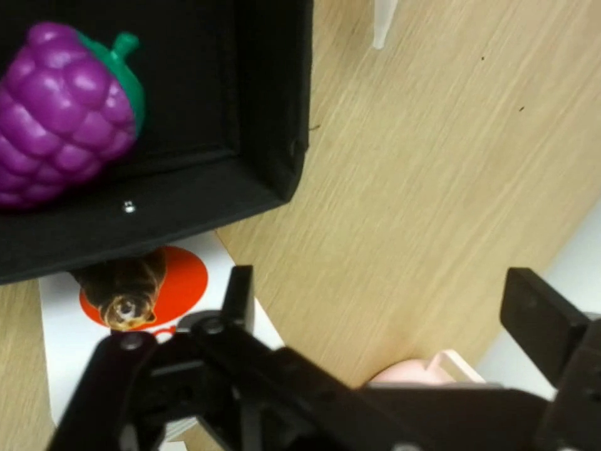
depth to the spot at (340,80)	10.1 inches
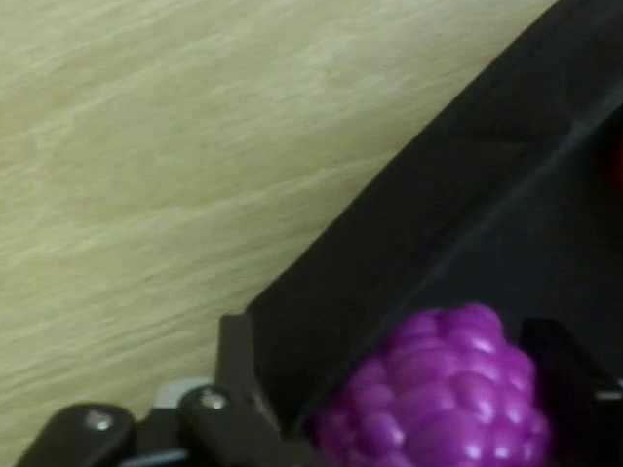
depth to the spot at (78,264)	7.5 inches
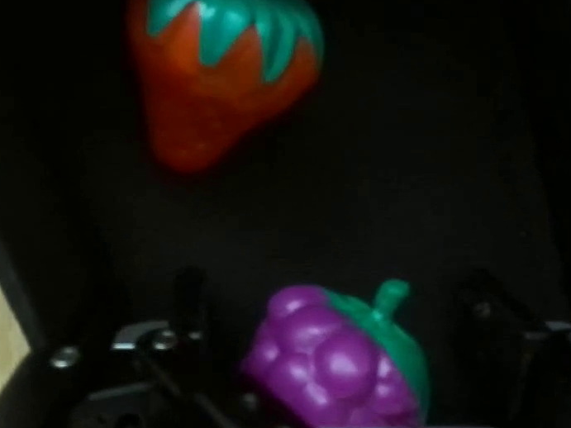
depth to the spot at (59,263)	5.4 inches
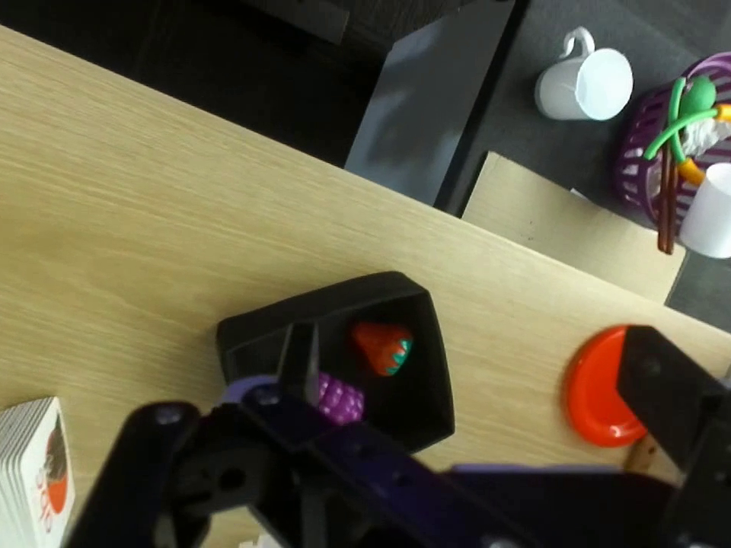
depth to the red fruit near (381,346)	17.9 inches
